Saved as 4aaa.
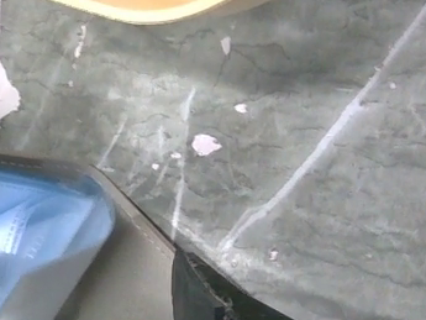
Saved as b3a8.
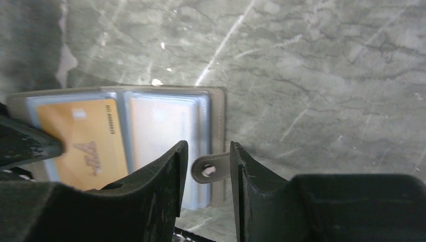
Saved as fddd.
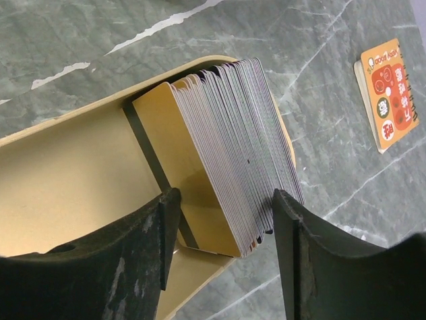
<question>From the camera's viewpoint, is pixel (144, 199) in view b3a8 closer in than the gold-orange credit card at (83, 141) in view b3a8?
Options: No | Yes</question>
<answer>Yes</answer>
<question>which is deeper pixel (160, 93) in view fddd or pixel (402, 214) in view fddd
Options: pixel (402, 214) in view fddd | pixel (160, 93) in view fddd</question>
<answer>pixel (402, 214) in view fddd</answer>
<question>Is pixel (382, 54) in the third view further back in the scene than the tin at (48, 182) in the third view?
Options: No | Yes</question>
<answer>Yes</answer>
